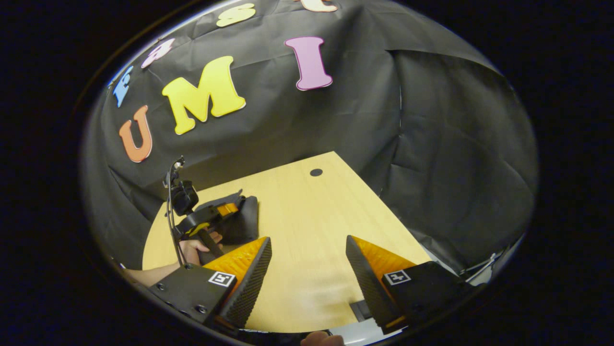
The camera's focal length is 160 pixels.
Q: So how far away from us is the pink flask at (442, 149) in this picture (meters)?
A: I don't see a pink flask.
